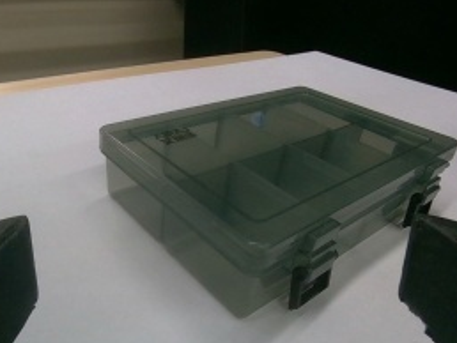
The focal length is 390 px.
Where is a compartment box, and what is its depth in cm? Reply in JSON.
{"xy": [261, 179], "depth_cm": 20.6}
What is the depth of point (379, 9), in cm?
99.6
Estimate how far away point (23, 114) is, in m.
0.351
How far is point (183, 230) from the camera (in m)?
0.196
